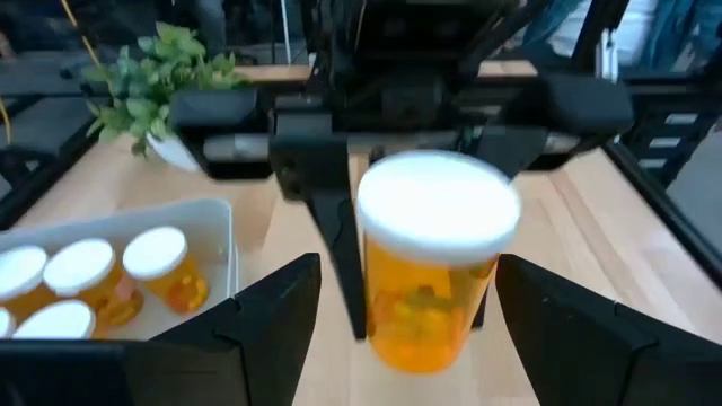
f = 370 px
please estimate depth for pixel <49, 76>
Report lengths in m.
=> 2.525
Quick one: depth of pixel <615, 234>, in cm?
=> 37.5
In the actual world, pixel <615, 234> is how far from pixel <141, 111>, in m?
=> 0.503
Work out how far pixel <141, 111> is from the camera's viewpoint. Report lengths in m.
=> 0.370
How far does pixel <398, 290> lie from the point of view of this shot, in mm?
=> 102
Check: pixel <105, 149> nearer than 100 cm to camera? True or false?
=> True.
